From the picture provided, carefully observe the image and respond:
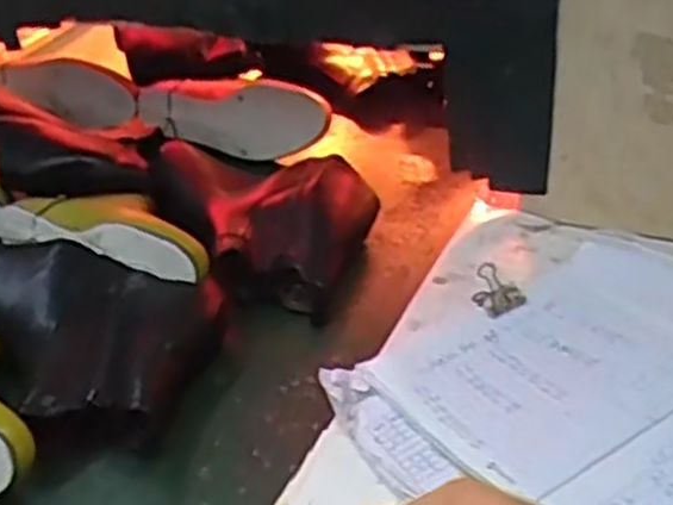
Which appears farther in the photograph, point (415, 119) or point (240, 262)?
point (415, 119)

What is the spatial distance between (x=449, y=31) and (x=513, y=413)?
0.313 metres

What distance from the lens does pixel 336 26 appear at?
0.793 meters

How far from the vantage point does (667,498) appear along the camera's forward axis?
0.527 metres

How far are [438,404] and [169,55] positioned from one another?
0.690m

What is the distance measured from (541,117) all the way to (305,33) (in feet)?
0.738

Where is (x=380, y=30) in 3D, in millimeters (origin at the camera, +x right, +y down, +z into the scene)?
(37, -188, 765)

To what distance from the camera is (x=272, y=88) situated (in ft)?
3.162

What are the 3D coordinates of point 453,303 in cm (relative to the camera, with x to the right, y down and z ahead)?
(9.1, 3.9, 70.1)

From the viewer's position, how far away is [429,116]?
1054 mm

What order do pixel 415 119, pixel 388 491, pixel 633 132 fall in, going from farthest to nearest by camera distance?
pixel 415 119 → pixel 633 132 → pixel 388 491

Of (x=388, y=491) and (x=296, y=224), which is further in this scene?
(x=296, y=224)

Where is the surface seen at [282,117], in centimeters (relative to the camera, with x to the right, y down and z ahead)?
(-5.8, -14.5, 97.3)

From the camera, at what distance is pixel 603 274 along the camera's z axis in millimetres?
709

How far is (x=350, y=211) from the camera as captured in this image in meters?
0.825

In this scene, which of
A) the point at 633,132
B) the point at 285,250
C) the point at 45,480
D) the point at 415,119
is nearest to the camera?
the point at 45,480

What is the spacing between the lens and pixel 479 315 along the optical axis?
2.218 ft

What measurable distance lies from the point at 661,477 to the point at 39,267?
1.688ft

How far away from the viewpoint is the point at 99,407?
638mm

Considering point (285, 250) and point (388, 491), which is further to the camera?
point (285, 250)

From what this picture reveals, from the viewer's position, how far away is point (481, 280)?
69.4 centimetres

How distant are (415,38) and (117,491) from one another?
0.426 m
